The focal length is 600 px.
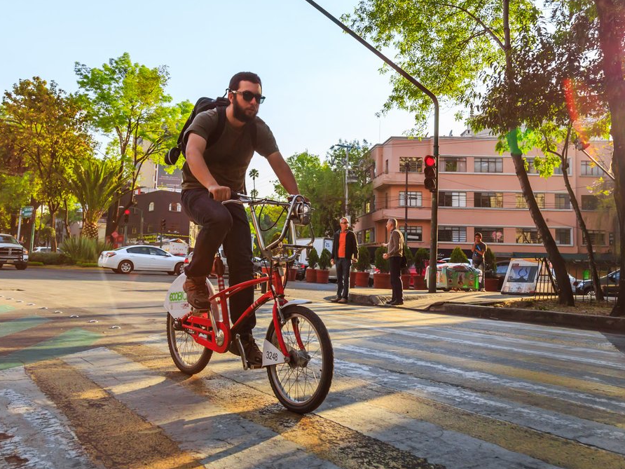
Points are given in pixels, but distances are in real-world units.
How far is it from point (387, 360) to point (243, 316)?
1.80 metres

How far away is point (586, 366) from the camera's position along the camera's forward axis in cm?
547

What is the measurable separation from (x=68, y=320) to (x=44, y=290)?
280 inches

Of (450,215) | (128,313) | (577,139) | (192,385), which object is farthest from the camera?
(450,215)

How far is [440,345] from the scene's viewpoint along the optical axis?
6366mm

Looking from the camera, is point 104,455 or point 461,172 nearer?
point 104,455

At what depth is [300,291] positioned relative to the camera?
710 inches

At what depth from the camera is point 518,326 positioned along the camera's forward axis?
947cm

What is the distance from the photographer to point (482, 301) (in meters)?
13.4

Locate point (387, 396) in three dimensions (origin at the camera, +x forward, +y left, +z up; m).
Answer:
(3.80, -0.47, -1.02)

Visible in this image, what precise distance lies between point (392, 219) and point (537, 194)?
44.1m

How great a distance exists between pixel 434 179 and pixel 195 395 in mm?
13371

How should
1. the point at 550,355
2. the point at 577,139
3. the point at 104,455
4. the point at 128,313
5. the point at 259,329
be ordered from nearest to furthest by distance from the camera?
the point at 104,455 < the point at 259,329 < the point at 550,355 < the point at 128,313 < the point at 577,139

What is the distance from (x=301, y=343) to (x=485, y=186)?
5465cm

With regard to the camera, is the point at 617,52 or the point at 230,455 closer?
the point at 230,455

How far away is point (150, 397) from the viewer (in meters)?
3.70

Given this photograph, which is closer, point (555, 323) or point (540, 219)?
point (555, 323)

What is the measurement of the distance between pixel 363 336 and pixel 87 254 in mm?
29356

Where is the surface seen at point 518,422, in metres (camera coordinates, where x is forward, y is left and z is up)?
(3.31, -1.13, -1.03)

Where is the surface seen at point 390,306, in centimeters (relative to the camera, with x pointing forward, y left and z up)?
(1316, -171, -158)

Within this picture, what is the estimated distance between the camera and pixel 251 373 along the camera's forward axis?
4.50 m

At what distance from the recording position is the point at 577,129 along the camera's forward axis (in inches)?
662

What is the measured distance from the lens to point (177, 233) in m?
76.6
